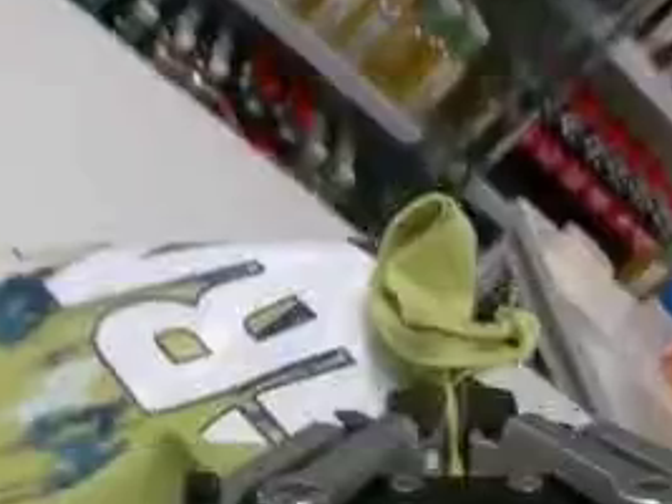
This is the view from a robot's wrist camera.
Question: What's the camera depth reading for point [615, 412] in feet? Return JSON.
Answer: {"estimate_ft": 3.0}

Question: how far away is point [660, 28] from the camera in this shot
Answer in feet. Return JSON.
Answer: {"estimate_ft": 4.7}

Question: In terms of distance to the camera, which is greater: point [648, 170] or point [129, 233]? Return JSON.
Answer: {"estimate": "point [648, 170]"}

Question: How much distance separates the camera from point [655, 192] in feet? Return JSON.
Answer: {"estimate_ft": 5.3}

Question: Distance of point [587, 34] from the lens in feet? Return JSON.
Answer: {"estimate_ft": 4.1}

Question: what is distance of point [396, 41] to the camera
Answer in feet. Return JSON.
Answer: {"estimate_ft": 4.5}

